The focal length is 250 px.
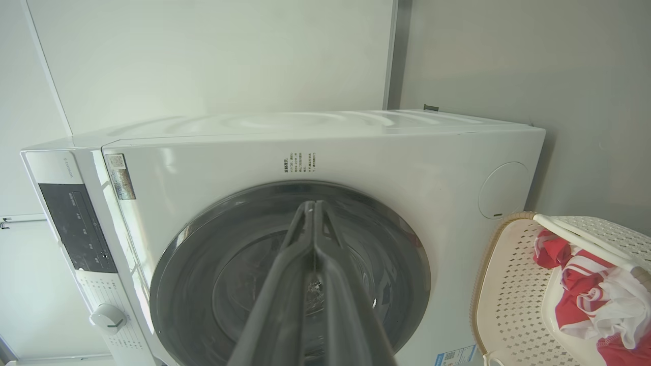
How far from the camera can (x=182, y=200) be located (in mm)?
382

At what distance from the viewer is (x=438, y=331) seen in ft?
1.864

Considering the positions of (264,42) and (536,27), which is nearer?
(536,27)

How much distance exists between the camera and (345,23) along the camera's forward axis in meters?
0.851

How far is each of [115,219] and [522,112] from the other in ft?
2.524

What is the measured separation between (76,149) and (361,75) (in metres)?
0.856

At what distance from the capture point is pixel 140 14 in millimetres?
751

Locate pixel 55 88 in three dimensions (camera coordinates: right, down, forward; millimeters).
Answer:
(-899, -383, 789)

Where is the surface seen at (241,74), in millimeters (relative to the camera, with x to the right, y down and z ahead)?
(-296, -448, 868)

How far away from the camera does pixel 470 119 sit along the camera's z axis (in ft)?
1.846

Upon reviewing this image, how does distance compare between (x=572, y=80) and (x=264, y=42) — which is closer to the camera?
(x=572, y=80)

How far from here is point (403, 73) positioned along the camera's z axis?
3.208ft

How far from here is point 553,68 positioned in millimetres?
422

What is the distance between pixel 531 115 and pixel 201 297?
2.272ft

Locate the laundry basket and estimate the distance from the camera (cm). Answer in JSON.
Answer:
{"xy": [509, 295], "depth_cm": 44.9}

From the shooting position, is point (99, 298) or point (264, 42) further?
point (264, 42)

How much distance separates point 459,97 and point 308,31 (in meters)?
0.539

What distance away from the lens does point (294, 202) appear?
1.252 feet
